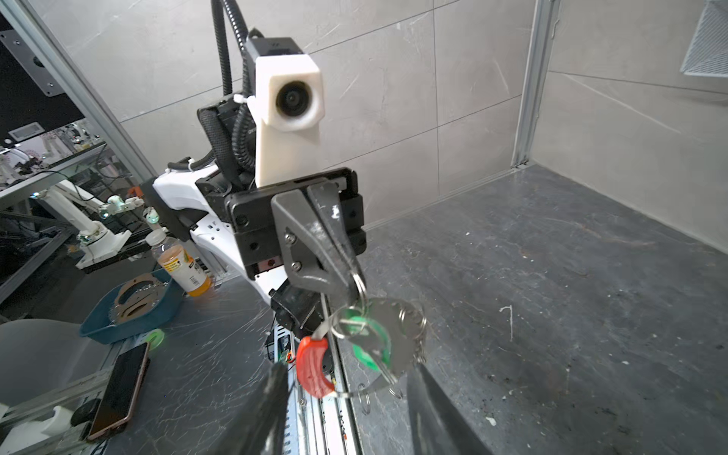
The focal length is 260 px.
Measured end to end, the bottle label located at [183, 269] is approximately 10.0 cm.
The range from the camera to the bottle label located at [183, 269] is 66.9 cm.
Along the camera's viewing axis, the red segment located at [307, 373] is 31.5 cm out.
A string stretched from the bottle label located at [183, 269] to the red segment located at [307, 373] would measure 52.3 cm.
